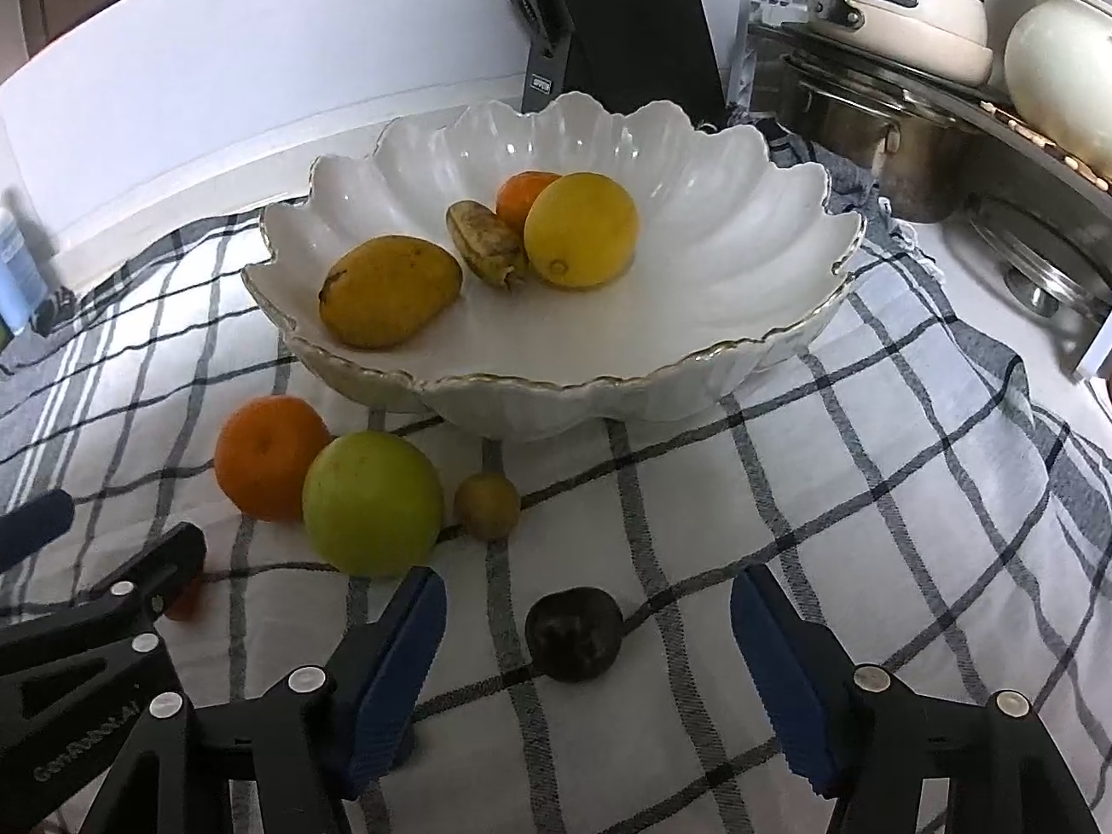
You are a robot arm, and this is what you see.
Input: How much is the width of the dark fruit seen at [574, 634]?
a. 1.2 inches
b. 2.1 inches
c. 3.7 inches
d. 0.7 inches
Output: a
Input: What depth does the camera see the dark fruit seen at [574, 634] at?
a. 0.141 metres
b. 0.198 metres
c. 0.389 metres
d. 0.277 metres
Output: a
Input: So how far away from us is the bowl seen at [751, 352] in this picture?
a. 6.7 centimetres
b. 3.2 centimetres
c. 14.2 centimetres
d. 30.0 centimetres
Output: c
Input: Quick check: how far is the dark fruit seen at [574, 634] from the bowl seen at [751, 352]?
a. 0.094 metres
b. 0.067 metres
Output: a
